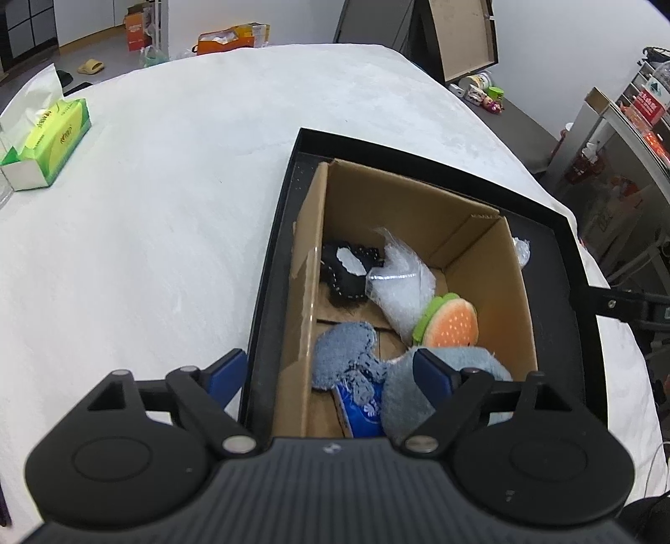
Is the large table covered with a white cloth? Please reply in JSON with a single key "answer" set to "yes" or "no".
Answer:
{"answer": "yes"}
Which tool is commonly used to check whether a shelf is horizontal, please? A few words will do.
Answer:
A spirit level
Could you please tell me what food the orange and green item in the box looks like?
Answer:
A hamburger
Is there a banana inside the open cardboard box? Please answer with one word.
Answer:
No
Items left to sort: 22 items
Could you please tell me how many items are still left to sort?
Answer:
22 items
How far from the camera would you say the spot located at (345, 351) is? I need it in inches.
Answer:
About 8.2 inches.
